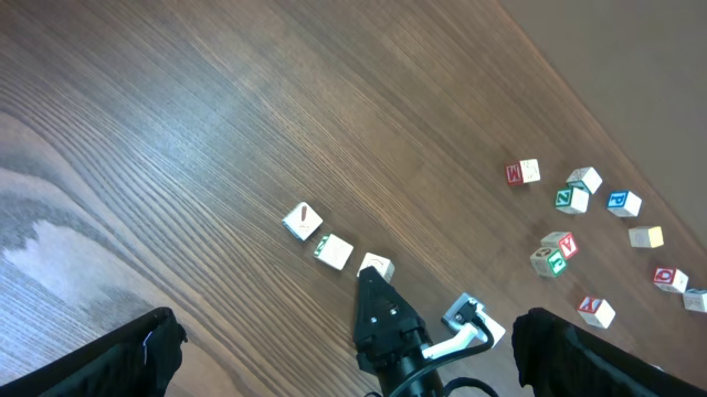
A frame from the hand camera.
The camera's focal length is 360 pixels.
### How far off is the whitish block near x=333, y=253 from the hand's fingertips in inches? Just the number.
11.7

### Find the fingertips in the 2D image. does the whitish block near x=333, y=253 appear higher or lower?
higher

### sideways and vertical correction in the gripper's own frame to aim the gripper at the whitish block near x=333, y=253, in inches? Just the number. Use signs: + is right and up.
[-0.9, -6.0]

